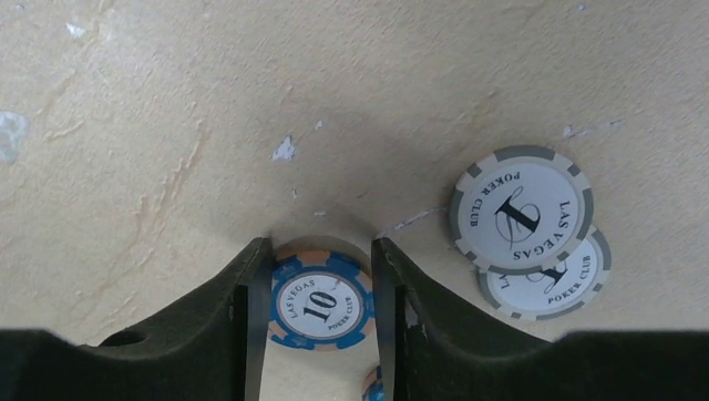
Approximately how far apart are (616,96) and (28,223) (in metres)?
0.180

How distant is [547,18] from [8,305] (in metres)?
0.198

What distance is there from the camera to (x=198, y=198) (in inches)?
5.71

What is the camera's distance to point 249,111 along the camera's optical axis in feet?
0.434

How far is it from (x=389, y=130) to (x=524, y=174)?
39mm

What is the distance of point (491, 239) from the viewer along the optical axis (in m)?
0.144

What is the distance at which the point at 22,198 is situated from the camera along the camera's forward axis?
0.146m

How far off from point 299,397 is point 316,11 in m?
0.139

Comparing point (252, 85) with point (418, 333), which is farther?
point (252, 85)

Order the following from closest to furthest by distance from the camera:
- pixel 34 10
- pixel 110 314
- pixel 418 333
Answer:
pixel 418 333 → pixel 34 10 → pixel 110 314

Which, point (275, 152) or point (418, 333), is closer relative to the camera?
point (418, 333)

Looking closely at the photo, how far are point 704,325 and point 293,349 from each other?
13.9 centimetres

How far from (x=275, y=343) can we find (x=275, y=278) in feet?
0.115

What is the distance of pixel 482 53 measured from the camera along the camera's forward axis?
12.5 cm

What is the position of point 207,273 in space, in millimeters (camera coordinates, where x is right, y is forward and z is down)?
(-49, 158, 24)

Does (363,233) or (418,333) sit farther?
(363,233)

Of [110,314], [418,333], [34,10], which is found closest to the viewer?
[418,333]

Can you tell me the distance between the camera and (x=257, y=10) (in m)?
0.120

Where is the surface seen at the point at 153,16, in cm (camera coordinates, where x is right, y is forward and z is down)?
(-5.2, 12.1, -4.8)

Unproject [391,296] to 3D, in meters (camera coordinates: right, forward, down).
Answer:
(0.008, 0.105, 0.021)

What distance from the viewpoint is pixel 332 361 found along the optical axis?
176 mm

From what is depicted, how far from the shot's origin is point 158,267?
157mm

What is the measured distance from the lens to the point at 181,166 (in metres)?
0.140
